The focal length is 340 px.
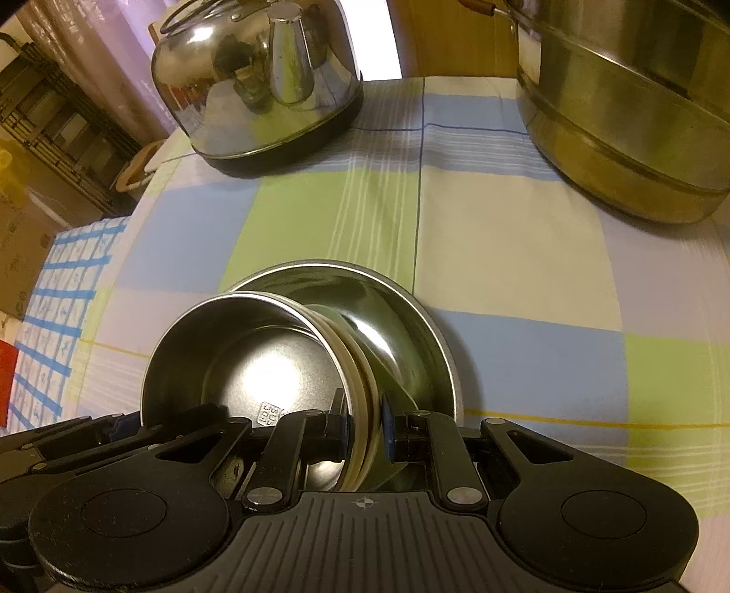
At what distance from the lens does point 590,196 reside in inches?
9.94

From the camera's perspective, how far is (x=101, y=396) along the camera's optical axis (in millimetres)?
279

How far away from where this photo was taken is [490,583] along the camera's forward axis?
35 mm

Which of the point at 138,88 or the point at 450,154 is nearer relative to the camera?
the point at 450,154

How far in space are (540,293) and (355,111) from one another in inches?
10.99

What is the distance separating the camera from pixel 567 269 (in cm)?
23.2

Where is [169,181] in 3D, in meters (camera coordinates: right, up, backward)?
(-0.268, 0.187, -0.398)

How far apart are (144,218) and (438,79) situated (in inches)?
17.08

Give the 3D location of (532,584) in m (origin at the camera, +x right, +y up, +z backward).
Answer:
(0.025, -0.039, -0.033)

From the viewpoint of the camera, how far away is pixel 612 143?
0.180m

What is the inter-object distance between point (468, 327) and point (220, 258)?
0.778ft

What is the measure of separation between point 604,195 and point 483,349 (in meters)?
0.177

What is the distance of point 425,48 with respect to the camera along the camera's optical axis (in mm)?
342

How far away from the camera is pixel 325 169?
33.3 cm

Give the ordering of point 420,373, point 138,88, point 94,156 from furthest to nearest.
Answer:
point 94,156
point 138,88
point 420,373

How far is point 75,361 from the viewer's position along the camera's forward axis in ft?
1.013

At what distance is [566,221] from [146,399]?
32.4 cm

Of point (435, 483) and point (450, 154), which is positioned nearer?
point (435, 483)

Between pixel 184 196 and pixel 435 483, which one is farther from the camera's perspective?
pixel 184 196

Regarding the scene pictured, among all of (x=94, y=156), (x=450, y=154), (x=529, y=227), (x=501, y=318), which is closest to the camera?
(x=501, y=318)

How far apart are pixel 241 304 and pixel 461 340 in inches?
5.94

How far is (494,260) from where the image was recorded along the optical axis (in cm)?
24.9

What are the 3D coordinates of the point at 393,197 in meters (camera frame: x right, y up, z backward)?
(0.028, 0.107, -0.297)
